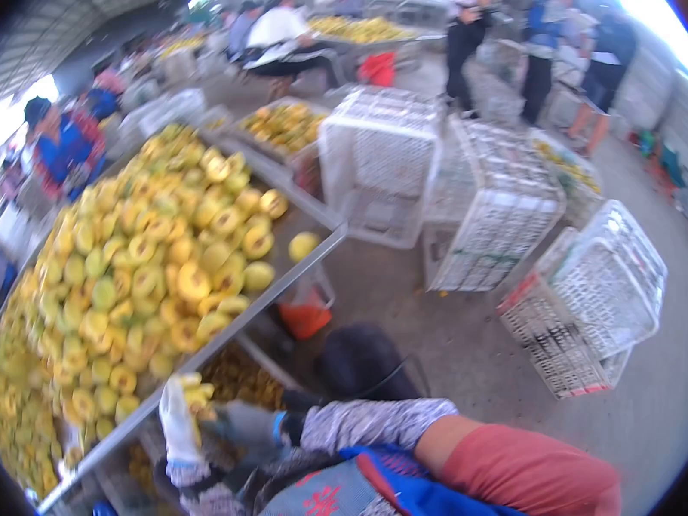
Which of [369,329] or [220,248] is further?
[220,248]

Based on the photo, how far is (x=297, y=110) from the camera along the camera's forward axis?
1.062m

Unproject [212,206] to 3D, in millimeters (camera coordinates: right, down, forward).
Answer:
(-307, -118, 554)

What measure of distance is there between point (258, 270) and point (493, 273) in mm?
702

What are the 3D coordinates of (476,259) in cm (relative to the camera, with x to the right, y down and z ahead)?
(38.8, 0.6, 70.6)

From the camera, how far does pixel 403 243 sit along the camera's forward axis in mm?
998

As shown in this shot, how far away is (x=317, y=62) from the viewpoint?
143.7cm

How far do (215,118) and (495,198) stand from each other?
1.379 metres

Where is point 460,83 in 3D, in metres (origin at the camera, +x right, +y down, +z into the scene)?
(0.728, -1.073, 1.261)

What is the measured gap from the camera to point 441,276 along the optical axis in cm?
79.3

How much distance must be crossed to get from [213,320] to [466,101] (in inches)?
65.42

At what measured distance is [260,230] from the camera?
555 millimetres

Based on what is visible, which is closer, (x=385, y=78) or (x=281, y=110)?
(x=281, y=110)

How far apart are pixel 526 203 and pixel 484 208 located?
11.9 centimetres

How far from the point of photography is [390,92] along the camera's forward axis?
0.742m

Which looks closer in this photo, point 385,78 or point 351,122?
point 351,122

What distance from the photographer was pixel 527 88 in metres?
1.095

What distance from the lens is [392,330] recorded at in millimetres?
859

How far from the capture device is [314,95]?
1.700 metres

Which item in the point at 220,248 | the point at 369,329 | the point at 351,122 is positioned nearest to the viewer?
the point at 369,329

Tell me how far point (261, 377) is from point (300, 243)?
402mm

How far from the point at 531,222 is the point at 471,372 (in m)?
0.500

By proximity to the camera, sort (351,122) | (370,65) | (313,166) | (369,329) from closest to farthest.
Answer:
(369,329) < (351,122) < (313,166) < (370,65)
